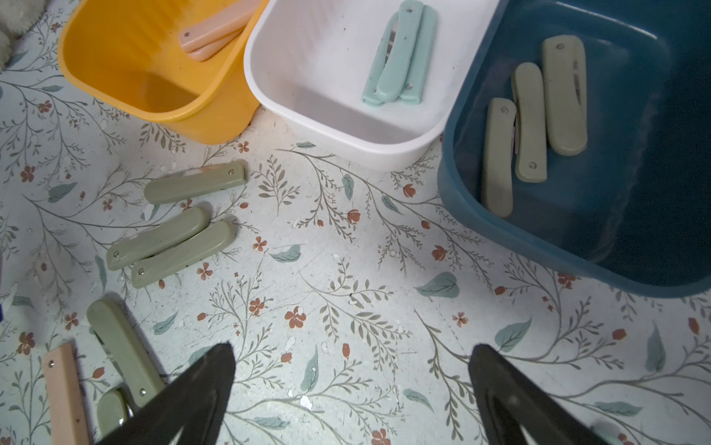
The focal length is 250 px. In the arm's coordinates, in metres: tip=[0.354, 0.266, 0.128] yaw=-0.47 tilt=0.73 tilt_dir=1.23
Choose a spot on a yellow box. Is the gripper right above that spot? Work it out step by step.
Yellow box: at (115, 76)
Where the gripper would land: (369, 322)
Offset right in the picture: about -0.255 m
Offset up in the picture: about 0.219 m
Picture right, in the arm's axes = (cos(yaw), sin(yaw)) = (cos(-0.47), sin(-0.47)) = (0.892, -0.453)
Picture up, in the arm's axes = (-sin(yaw), cos(yaw)) = (0.453, 0.892)
Move = offset right * picture right + offset up * picture up = -0.255 * (0.892, -0.453) + 0.219 * (0.453, 0.892) = (-0.128, 0.311) m
Target = tip + move = (0.354, 0.266) + (-0.128, 0.311) = (0.226, 0.577) m
Distance to move = sqrt((-0.128)^2 + 0.311^2) = 0.336 m
Lined up (within 0.02 m)? 0.336 >= 0.02, so no
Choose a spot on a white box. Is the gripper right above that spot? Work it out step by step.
White box: at (308, 57)
Where the gripper would land: (369, 322)
Offset right in the picture: about -0.057 m
Offset up in the picture: about 0.236 m
Picture right, in the arm's axes = (cos(yaw), sin(yaw)) = (cos(-0.47), sin(-0.47)) = (0.892, -0.453)
Picture up, in the arm's axes = (-sin(yaw), cos(yaw)) = (0.453, 0.892)
Move = offset right * picture right + offset up * picture up = -0.057 * (0.892, -0.453) + 0.236 * (0.453, 0.892) = (0.056, 0.236) m
Target = tip + move = (0.354, 0.266) + (0.056, 0.236) = (0.410, 0.502) m
Distance to move = sqrt(0.056^2 + 0.236^2) = 0.243 m
Lined up (within 0.02 m)? 0.243 >= 0.02, so no
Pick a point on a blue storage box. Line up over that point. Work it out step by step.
Blue storage box: at (635, 230)
Where the gripper would land: (369, 322)
Offset right in the picture: about 0.196 m
Offset up in the picture: about 0.064 m
Picture right, in the arm's axes = (cos(yaw), sin(yaw)) = (cos(-0.47), sin(-0.47)) = (0.892, -0.453)
Picture up, in the arm's axes = (-sin(yaw), cos(yaw)) = (0.453, 0.892)
Move = offset right * picture right + offset up * picture up = 0.196 * (0.892, -0.453) + 0.064 * (0.453, 0.892) = (0.204, -0.032) m
Target = tip + move = (0.354, 0.266) + (0.204, -0.032) = (0.558, 0.234) m
Distance to move = sqrt(0.204^2 + (-0.032)^2) = 0.206 m
Lined up already (within 0.02 m)? 0.206 >= 0.02, so no
